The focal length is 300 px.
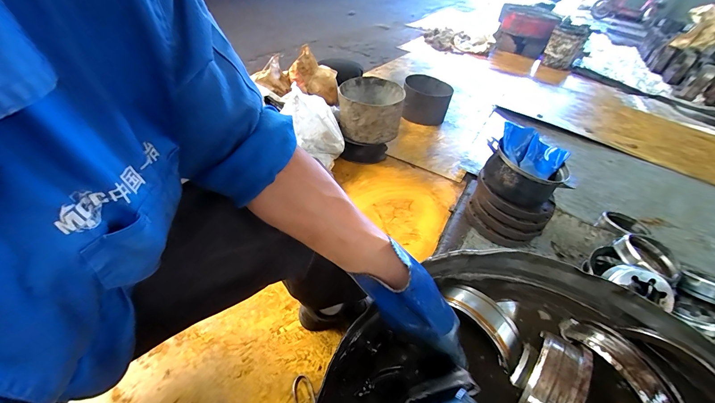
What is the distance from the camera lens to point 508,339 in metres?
0.427

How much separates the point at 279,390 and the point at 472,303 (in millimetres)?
506

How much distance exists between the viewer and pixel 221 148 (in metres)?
0.313

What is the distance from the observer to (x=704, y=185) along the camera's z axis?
1.472 metres

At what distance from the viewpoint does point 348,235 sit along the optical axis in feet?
1.176

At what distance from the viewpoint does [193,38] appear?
0.800 feet

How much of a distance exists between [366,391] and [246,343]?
0.488 metres

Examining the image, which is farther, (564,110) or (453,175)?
(564,110)

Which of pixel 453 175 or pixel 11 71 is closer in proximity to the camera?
pixel 11 71

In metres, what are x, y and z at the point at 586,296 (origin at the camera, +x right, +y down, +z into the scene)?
(0.383, 0.159, 0.503)

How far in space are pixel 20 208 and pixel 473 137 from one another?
1750mm

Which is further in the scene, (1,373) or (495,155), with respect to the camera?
(495,155)

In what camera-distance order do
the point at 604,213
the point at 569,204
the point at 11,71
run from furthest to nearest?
the point at 569,204 > the point at 604,213 > the point at 11,71

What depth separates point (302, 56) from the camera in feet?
4.110

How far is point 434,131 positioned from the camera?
1684mm

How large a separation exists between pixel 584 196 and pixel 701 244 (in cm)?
41.5

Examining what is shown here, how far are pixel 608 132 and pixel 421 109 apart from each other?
1.187 metres

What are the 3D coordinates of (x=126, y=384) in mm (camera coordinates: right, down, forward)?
(-511, 403, 665)

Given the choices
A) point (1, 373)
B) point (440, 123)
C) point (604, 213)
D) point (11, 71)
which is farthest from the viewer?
point (440, 123)

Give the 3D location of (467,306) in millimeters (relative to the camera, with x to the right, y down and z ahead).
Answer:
(164, 156, 446)

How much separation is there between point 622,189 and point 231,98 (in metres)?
1.774

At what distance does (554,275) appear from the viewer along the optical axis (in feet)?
1.688

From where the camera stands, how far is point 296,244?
0.427m
